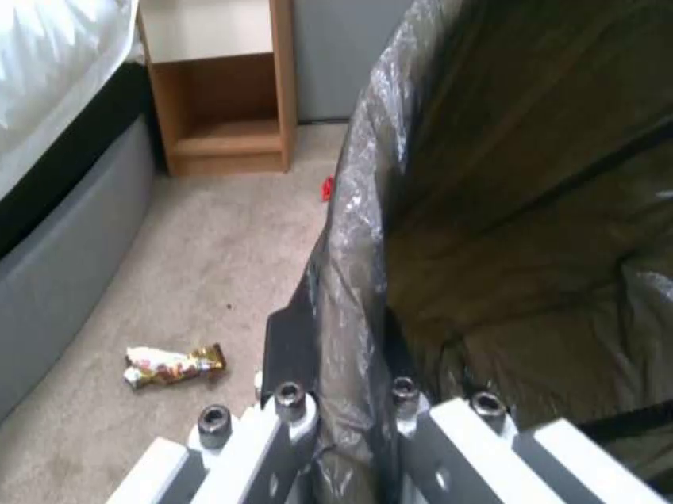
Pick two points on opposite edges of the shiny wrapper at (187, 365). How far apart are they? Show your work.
Physical size ≈ 18.0 cm
Endpoints: (128, 368), (226, 364)
Apparent size = √((226 - 128)² + (368 - 364)²) = 98 px
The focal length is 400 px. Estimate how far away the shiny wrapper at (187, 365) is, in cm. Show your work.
Depth = focal length × physical size / apparent size = 400 × 18.0 / 98 = 73.5 cm
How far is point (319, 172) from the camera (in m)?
1.27
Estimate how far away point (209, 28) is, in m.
1.11
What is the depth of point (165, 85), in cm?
126.0
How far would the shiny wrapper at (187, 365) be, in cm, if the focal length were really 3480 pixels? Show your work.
Depth = focal length × physical size / apparent size = 3480 × 18.0 / 98 = 639.2 cm
